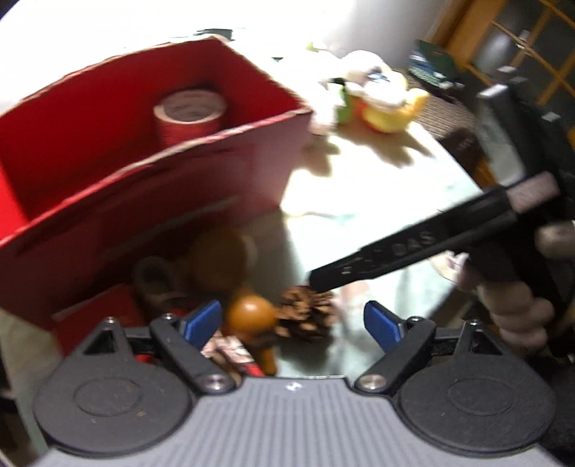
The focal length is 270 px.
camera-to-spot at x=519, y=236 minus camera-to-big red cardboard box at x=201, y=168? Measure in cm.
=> -5.3 centimeters
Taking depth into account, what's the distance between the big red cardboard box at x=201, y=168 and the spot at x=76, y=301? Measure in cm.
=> 16.3 centimeters
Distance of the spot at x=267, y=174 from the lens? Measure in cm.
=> 23.3 centimeters
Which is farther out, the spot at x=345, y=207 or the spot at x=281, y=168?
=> the spot at x=345, y=207
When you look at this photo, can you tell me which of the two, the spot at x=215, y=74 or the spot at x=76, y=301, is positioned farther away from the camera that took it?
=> the spot at x=215, y=74
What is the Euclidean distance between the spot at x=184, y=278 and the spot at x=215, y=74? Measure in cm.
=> 25.8 centimeters
